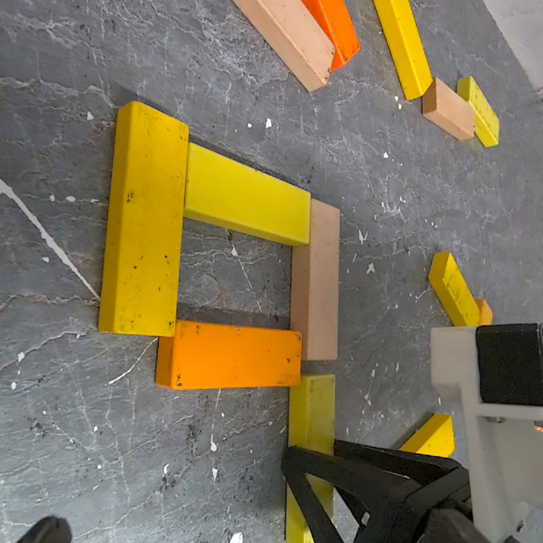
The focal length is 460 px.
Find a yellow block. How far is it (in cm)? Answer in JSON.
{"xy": [235, 198], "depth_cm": 22.3}
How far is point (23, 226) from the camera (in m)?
0.168
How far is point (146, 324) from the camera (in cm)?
18.4
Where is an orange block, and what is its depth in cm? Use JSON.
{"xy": [213, 356], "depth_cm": 21.0}
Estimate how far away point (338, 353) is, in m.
0.304
